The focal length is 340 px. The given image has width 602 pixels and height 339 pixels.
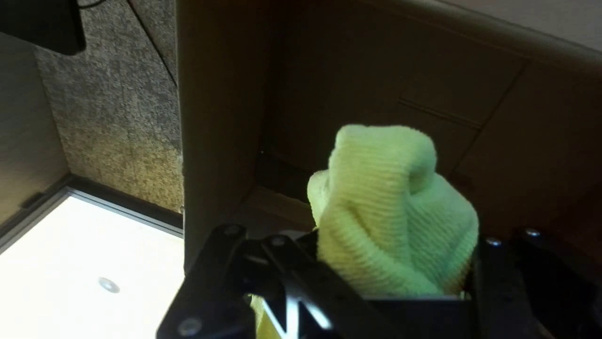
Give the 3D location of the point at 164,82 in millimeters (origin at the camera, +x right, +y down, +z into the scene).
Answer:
(-630, -406, 1578)

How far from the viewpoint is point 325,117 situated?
0.531m

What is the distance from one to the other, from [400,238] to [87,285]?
2618mm

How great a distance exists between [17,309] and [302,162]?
2.276 metres

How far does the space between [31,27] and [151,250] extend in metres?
2.170

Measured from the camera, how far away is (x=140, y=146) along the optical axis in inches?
75.66

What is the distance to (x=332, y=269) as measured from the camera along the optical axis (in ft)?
0.355

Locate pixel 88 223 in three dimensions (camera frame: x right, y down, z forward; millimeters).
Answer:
(-1396, 342, 2252)

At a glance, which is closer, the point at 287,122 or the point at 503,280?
the point at 503,280

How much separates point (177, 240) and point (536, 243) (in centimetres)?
252.9

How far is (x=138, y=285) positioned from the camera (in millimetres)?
2340

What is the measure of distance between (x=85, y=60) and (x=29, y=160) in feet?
2.378

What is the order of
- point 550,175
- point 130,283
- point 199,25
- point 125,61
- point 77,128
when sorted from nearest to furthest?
point 199,25 → point 550,175 → point 125,61 → point 77,128 → point 130,283

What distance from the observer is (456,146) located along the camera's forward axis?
20.01 inches

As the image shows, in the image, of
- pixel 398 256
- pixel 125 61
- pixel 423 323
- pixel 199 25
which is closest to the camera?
pixel 423 323

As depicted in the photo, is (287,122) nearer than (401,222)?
No

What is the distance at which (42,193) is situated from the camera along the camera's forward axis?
211.0cm

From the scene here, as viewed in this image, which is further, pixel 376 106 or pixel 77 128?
pixel 77 128

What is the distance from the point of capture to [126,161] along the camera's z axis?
80.56 inches

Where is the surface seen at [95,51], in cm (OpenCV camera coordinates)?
(-94.3, -54.7, 156.9)

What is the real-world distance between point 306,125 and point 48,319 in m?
2.351

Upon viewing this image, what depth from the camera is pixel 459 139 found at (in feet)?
1.643

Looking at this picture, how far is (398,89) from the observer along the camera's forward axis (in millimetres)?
474
